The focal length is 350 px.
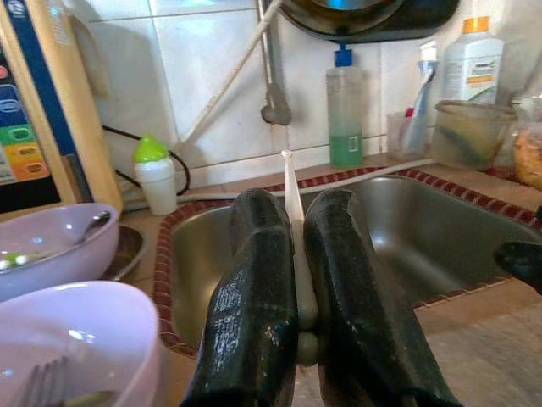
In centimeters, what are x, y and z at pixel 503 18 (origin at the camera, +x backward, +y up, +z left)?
(-64.6, 35.1, -43.5)

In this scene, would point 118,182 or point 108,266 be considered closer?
point 108,266

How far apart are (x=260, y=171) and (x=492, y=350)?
0.46m

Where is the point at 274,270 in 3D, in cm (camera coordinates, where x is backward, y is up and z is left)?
(-6.3, -1.2, 0.0)

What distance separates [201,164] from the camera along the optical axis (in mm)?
585

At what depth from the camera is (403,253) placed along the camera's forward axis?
574mm

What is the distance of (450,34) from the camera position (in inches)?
24.97

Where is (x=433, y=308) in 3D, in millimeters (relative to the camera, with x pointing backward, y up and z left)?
(-256, -79, -120)

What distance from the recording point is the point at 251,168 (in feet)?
2.01

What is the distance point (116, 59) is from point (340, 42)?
36.1 centimetres

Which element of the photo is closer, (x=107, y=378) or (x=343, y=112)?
(x=107, y=378)

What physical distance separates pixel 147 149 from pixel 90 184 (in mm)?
94

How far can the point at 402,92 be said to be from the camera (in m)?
0.65

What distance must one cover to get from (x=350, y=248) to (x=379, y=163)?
0.59 m

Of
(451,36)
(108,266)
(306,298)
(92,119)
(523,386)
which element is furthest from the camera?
(451,36)

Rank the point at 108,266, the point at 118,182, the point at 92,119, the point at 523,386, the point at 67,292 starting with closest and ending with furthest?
the point at 523,386
the point at 67,292
the point at 108,266
the point at 92,119
the point at 118,182

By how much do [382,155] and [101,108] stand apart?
49.5 cm

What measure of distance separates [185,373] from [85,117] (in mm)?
315

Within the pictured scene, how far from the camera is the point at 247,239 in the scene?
0.236 feet

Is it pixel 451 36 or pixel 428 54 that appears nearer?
pixel 428 54

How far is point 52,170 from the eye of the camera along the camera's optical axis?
37.4 cm

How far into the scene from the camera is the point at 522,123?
464 millimetres

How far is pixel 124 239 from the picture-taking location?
367 millimetres
